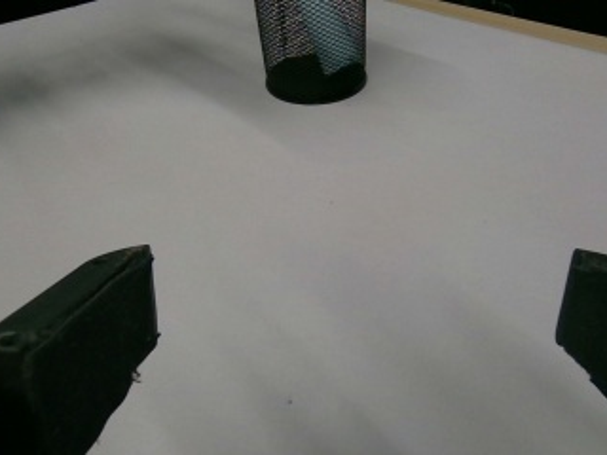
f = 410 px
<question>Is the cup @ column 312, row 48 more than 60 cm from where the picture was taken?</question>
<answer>no</answer>
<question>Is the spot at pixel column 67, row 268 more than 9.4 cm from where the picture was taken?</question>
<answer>yes</answer>
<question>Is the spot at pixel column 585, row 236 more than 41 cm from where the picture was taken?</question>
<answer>no</answer>
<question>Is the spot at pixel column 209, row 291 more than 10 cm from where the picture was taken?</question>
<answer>yes</answer>
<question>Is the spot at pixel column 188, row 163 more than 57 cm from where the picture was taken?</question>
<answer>no</answer>
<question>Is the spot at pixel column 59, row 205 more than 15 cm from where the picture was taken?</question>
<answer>yes</answer>
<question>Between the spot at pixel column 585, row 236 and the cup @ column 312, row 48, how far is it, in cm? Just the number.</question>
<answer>20.8</answer>
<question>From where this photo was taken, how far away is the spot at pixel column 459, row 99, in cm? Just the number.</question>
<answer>30.2</answer>
